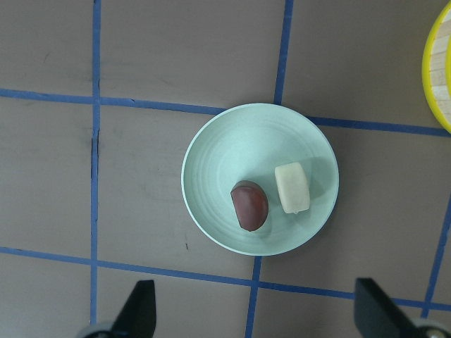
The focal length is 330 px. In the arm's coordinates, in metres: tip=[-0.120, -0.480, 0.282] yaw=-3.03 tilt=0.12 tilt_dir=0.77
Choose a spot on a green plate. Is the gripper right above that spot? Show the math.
Green plate: pixel (251, 139)
Spot straight below the gripper: (256, 175)
Gap right in the picture ~ -0.008 m
Gap up in the picture ~ 0.049 m
Picture right, in the arm's axes = (cos(yaw), sin(yaw)) = (cos(-3.03), sin(-3.03)) = (-0.994, -0.111)
Picture up, in the arm's axes = (-sin(yaw), cos(yaw)) = (0.111, -0.994)
Move = gap right * picture right + gap up * picture up = -0.008 * (-0.994, -0.111) + 0.049 * (0.111, -0.994) = (0.013, -0.048) m
New position = tip + move = (-0.120, -0.480) + (0.013, -0.048) = (-0.107, -0.528) m
Length of the move = sqrt(0.013**2 + (-0.048)**2) = 0.050 m
Lined up (within 0.02 m)? 0.050 >= 0.02, so no
